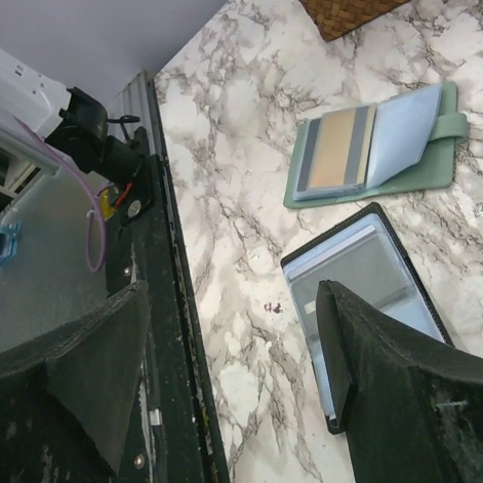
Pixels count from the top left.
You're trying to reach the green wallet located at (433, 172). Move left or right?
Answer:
Right
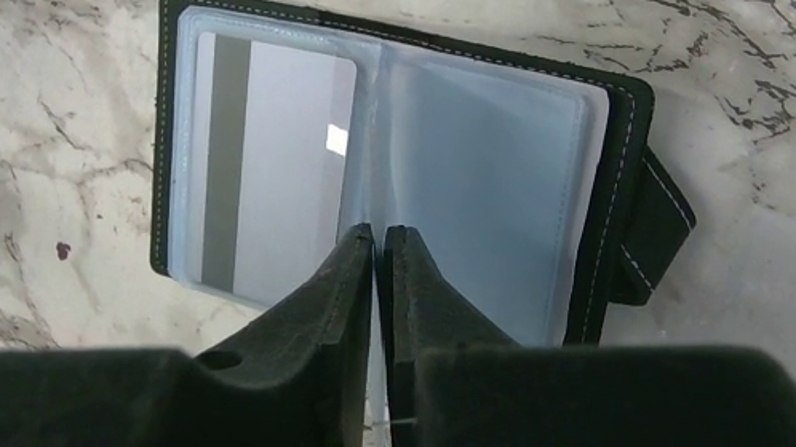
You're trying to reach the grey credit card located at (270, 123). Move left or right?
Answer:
Left
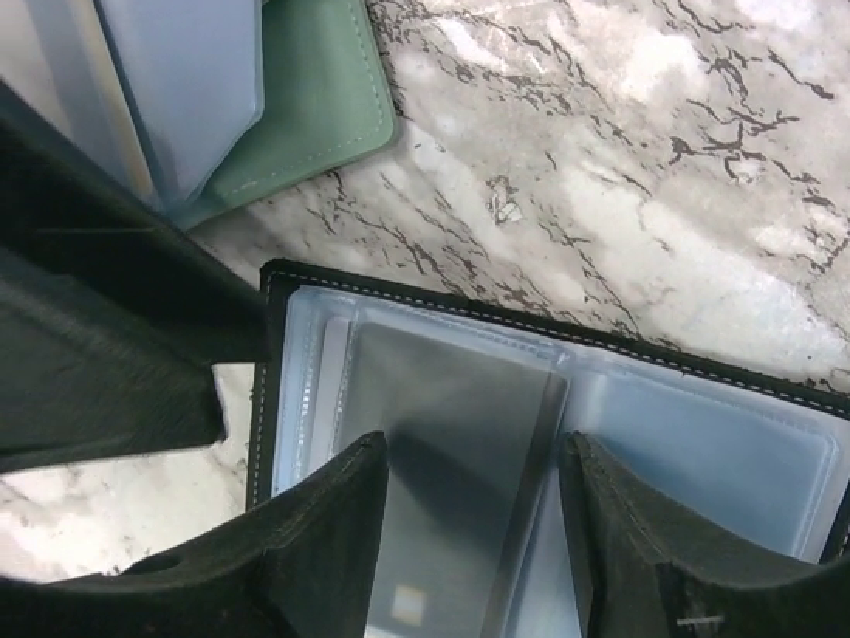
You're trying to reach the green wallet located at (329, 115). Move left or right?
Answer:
Left
